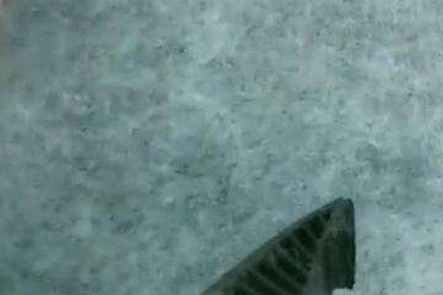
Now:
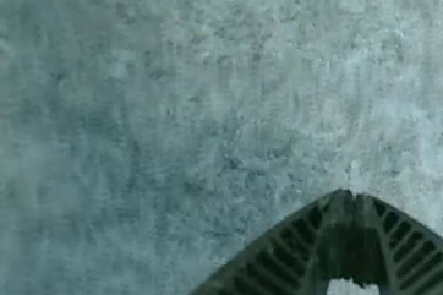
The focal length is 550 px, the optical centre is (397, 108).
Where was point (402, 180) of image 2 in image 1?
out of view
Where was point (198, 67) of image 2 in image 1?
[167, 211]
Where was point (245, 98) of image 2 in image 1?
[219, 236]
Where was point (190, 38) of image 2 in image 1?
[154, 180]
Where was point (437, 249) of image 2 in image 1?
on the gripper
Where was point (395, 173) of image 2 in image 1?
[387, 293]
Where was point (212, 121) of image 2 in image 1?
[188, 267]
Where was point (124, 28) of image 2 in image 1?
[85, 180]
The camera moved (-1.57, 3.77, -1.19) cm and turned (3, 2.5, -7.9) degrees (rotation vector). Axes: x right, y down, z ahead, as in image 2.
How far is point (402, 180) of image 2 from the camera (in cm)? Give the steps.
In image 1: out of view, so can't triangulate
Depth ≈ 15.6 cm
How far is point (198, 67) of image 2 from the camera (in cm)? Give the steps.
In image 1: (167, 211)
Lens distortion: small
Without the rotation = (167, 211) rotated by (-3, -2.5, 7.9) degrees = (121, 208)
Disparity in y = 208 - 67 = 141 px
Pixels from centre = 208 - 108 = 100 px
Depth = (focal length × move down - pixels from centre × move ahead) / disparity = (550 × 3.77 - 100 × (-1.19)) / 141 = (2073.5 - (-119)) / 141 = 2192.5 / 141 = 15.5 cm
